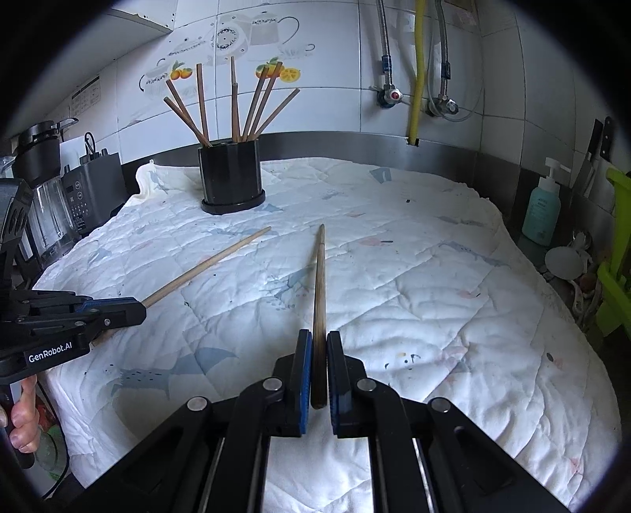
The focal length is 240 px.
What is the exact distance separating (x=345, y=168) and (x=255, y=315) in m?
0.411

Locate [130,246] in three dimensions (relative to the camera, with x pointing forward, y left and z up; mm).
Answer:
(275, 272, 38)

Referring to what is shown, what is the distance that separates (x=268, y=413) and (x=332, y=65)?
1.952 feet

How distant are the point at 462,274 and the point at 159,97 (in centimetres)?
72.8

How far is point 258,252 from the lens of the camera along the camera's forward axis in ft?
0.813

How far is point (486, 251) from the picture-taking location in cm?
25.0

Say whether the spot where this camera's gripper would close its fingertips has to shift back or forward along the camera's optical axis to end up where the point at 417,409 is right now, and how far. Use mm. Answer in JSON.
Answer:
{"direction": "back", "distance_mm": 70}

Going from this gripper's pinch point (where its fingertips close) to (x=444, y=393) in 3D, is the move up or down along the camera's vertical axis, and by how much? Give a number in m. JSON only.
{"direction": "down", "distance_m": 0.031}

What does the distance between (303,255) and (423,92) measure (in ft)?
1.641

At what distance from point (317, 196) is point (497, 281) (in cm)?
31.7

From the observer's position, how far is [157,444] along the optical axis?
40 mm

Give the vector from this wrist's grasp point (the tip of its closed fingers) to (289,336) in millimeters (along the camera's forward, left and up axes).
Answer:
(25, 19, -6)

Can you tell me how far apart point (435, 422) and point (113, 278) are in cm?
31.6

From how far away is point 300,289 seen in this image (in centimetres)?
19.6

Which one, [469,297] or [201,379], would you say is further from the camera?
[469,297]

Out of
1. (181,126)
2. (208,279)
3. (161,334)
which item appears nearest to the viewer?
(161,334)

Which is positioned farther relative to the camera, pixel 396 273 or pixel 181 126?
pixel 181 126

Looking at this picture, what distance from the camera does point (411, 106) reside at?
0.431 meters

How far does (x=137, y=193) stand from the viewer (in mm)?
490

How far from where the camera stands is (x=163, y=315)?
16.8 centimetres

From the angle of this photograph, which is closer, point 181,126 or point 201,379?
point 201,379

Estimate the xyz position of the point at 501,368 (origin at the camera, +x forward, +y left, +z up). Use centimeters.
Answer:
(11.8, -12.3, -6.4)

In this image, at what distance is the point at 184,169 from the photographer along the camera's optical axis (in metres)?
0.482

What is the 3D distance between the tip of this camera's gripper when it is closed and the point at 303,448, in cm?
6.0

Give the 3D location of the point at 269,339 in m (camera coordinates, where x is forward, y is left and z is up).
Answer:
(0.153, 0.031, -0.044)

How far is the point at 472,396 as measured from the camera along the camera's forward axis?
104 millimetres

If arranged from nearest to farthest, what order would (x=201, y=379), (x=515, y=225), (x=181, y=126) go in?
(x=201, y=379)
(x=515, y=225)
(x=181, y=126)
